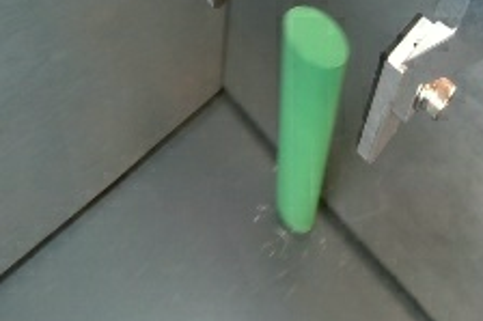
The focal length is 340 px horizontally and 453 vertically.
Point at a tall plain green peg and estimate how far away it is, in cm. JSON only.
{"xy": [309, 115], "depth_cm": 20.2}
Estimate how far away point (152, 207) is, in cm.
30.3
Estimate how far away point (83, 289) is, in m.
0.27
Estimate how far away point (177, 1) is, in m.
0.33
